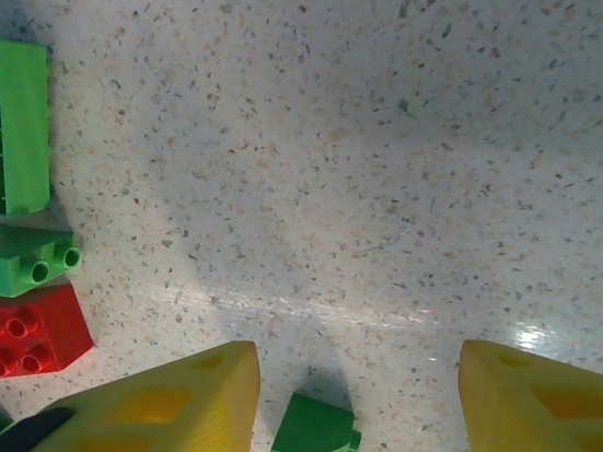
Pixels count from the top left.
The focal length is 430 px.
Input: If the picture were mirrored top-to-bottom, would the green lego at (23, 61) then sit nearer the top edge than the red lego at (45, 335)?
Output: No.
Input: Which vertical line of a 3x3 composition grid lies farther from the green lego at (23, 61): left or right?
Output: Right.
